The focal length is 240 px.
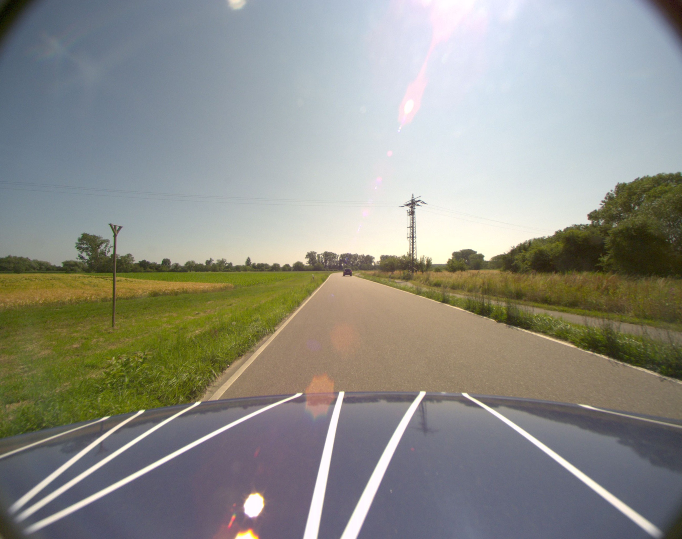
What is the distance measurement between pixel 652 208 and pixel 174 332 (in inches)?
2004

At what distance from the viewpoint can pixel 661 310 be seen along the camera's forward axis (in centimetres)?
691

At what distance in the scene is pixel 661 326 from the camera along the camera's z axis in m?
6.61

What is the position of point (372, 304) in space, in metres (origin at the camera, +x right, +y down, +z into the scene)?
(1.38, 1.46, 10.81)

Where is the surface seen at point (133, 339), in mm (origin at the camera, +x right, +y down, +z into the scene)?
(-6794, 2193, 7801)

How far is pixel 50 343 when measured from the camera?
8.03 metres

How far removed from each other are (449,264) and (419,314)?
58245mm

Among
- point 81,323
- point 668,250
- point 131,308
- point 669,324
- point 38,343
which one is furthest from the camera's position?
point 668,250

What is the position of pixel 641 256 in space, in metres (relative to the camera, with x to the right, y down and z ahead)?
(35.79, -1.90, 28.66)

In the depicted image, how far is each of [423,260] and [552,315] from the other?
55.2m

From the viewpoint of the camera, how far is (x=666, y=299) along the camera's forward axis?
8.14 meters

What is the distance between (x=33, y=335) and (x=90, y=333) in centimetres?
195

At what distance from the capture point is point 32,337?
8.89 metres

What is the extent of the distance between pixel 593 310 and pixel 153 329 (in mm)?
16051

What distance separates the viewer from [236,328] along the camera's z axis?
20.2 ft

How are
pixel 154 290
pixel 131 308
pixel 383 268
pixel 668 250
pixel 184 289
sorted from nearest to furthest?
1. pixel 131 308
2. pixel 154 290
3. pixel 184 289
4. pixel 668 250
5. pixel 383 268

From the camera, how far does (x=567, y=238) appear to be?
40.2 metres

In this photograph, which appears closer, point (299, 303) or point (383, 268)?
point (299, 303)

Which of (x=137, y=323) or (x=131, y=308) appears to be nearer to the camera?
(x=137, y=323)

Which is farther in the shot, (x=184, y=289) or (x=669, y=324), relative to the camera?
(x=184, y=289)

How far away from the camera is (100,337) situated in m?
8.31

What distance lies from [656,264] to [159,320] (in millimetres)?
48383

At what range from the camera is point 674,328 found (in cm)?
634
